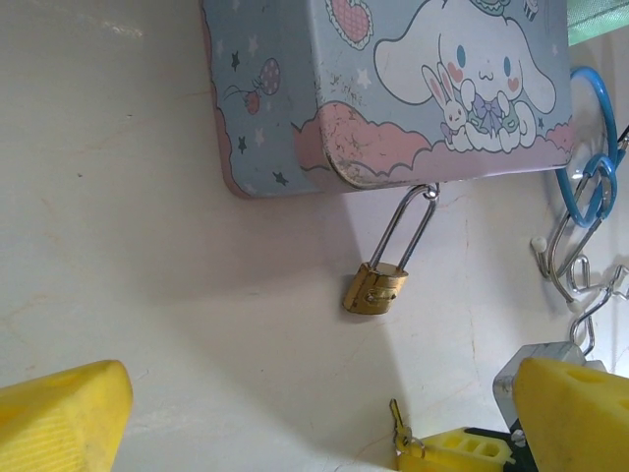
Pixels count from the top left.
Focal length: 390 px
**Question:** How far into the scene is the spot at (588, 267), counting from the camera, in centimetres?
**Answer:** approx. 40.7 centimetres

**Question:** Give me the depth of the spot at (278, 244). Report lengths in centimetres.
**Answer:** approx. 18.2 centimetres

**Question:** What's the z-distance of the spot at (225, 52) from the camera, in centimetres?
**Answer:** approx. 14.6 centimetres

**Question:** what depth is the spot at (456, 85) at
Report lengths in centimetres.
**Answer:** approx. 14.3 centimetres

